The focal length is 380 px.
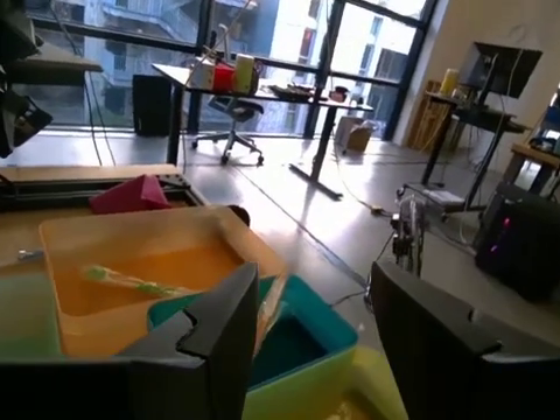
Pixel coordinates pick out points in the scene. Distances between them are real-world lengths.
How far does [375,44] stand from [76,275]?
194.26 inches

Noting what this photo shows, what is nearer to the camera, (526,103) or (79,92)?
(79,92)

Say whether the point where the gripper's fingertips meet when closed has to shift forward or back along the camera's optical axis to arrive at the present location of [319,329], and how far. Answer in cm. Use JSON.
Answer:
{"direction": "forward", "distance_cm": 32.2}

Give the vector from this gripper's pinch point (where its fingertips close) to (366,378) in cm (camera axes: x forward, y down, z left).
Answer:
(26.3, 14.9, -7.4)

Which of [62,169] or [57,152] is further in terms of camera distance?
[57,152]

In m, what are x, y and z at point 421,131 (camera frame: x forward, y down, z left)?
(5.194, -1.088, -1.963)

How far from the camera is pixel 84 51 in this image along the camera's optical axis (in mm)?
3192

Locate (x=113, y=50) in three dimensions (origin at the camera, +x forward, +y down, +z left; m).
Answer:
(3.277, -1.380, 1.439)

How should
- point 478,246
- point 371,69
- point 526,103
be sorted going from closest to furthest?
point 478,246 < point 526,103 < point 371,69

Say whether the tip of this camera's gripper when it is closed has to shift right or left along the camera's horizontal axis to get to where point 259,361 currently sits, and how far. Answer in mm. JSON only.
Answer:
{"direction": "left", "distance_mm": 34}

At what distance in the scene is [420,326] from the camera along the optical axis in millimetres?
76

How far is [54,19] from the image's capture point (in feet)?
9.549

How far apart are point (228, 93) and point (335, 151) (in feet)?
7.774

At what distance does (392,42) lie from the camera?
4.799m

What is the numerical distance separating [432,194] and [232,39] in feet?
8.039

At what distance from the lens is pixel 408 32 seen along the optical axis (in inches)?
191.87

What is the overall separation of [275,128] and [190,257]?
3.797 m

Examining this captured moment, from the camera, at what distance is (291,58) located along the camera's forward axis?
13.646 feet

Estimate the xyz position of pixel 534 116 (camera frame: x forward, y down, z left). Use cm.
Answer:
(411.3, -103.9, -282.4)

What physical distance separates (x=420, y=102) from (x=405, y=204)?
3.750 metres

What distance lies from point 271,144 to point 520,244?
259.3cm

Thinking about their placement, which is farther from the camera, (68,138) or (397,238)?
(68,138)

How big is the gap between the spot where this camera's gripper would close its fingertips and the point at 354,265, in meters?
2.239

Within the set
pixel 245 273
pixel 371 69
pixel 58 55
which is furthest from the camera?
pixel 371 69

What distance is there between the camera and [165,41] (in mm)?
3425

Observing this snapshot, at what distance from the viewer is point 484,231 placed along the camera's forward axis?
2655 millimetres

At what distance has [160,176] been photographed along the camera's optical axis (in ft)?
2.478
